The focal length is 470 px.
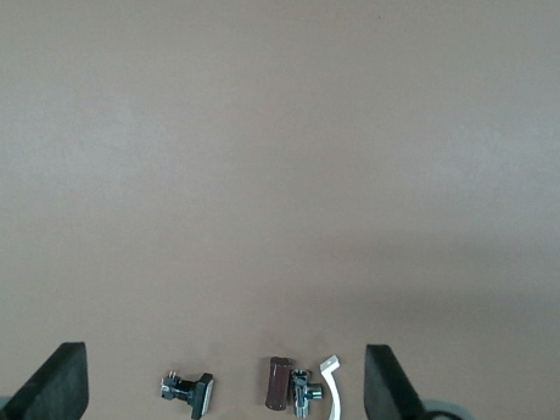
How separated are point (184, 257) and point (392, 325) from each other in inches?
11.60

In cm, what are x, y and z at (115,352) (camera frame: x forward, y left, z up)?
(62.9, 22.2, -19.1)

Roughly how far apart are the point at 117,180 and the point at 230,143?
0.524 ft

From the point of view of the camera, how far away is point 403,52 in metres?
0.64

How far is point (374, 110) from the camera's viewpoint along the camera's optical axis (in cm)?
63.6

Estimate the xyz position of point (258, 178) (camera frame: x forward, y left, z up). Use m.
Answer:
(0.631, 0.029, 0.043)

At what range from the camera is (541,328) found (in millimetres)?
661

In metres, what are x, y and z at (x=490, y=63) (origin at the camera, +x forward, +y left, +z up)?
(0.643, -0.284, 0.198)

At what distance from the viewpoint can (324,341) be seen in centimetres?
64.4

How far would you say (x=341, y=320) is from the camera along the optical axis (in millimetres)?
645

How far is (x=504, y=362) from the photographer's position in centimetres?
65.9

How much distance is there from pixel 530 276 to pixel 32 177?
2.249 feet

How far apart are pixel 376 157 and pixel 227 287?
0.27 meters

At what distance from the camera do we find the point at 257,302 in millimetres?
637

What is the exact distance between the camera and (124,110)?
617 millimetres

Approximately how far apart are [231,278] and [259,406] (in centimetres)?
17.7

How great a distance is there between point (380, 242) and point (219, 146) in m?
0.25

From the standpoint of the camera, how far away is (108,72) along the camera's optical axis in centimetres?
61.4
